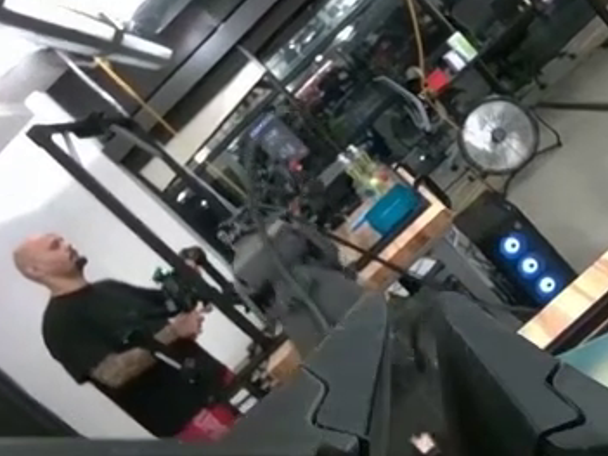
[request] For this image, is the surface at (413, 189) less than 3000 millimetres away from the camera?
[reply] Yep.
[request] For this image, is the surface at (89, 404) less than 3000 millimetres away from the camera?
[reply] Nope.
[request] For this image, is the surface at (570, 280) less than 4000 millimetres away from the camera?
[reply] Yep.
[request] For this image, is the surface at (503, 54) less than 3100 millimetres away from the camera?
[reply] Nope.
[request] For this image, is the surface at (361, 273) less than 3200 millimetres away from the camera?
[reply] Yep.
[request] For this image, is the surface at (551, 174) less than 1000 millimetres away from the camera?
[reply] Nope.
